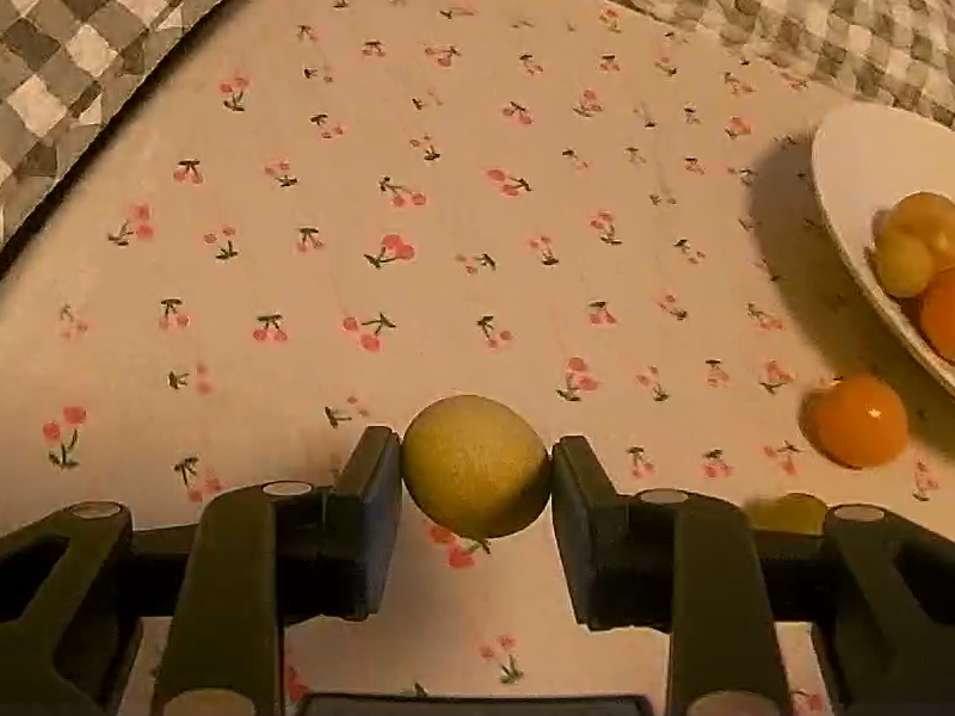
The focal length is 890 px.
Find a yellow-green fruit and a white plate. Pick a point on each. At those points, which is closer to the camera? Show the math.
Yellow-green fruit: pixel (476, 469), depth ~ 14.3 cm
White plate: pixel (874, 158), depth ~ 39.4 cm
Depths: 14.3 < 39.4
Answer: yellow-green fruit
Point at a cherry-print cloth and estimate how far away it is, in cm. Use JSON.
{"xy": [411, 179], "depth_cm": 32.4}
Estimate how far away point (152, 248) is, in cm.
26.3
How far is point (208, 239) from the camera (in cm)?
27.5
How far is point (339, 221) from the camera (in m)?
0.30
